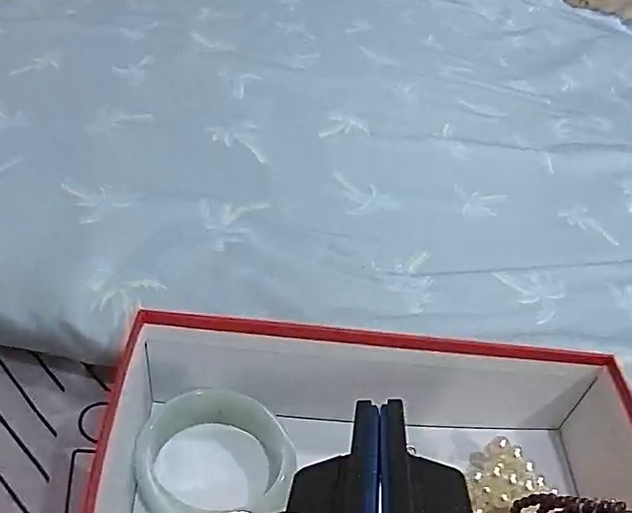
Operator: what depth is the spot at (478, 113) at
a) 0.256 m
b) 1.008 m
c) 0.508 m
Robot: c
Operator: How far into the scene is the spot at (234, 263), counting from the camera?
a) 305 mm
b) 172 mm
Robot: a
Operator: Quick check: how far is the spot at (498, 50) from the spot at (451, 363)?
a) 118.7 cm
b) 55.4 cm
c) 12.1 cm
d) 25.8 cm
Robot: b
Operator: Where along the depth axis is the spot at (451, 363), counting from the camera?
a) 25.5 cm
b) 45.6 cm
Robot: a
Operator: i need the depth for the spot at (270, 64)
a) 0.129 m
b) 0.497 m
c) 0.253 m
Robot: b
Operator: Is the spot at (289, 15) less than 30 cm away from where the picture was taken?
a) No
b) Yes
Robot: a
